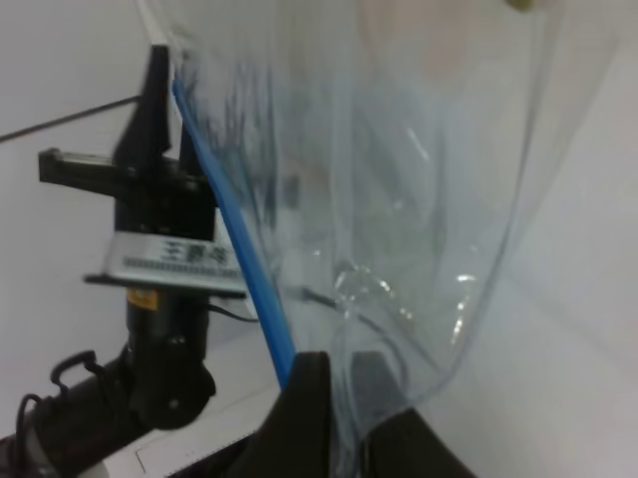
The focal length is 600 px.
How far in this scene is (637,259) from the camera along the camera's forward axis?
20.7 cm

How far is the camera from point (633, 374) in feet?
0.765

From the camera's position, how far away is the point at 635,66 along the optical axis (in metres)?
0.181

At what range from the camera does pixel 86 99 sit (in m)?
0.725

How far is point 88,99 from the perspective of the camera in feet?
2.381

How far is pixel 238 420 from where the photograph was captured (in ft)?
4.112
